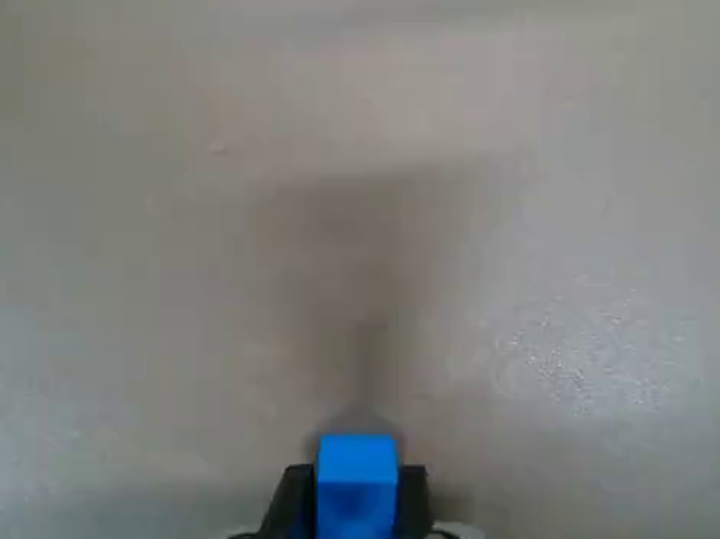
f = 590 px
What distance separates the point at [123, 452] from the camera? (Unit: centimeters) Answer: ~15.4 centimetres.
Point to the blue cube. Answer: [356, 507]
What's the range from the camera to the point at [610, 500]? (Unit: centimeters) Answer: ~16.3 centimetres.
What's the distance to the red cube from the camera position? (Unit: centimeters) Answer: Can't see any red cube.
